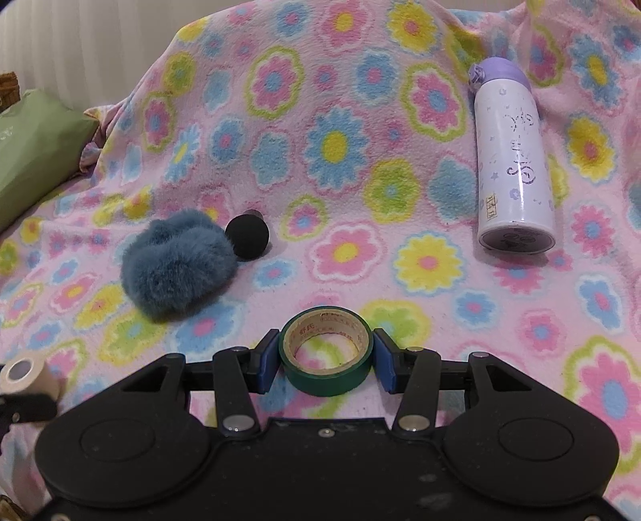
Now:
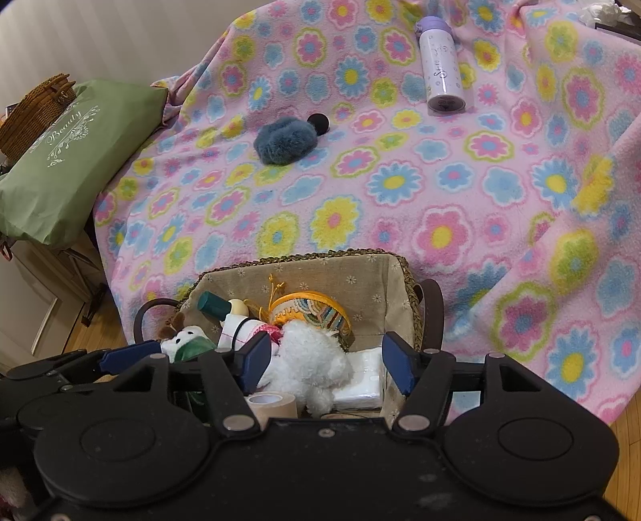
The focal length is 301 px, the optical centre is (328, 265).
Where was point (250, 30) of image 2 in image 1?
[194, 44]
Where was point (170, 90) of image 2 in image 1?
[101, 124]
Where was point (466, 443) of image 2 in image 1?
on the gripper
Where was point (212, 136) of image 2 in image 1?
[112, 209]
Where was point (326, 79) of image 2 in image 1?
[288, 144]
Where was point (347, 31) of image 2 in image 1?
[346, 58]
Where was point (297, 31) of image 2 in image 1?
[260, 50]
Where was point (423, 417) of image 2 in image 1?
on the gripper
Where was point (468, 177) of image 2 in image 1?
out of view
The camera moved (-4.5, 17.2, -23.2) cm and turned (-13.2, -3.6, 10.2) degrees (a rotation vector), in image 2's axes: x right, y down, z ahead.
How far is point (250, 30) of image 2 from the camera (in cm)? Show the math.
Match in image 1: (194, 44)
Lens distortion: too large to triangulate
Depth by eye ≈ 44.6 cm
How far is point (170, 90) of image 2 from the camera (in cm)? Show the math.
Match in image 1: (101, 124)
Lens distortion: too large to triangulate
Depth by eye ≈ 58.4 cm
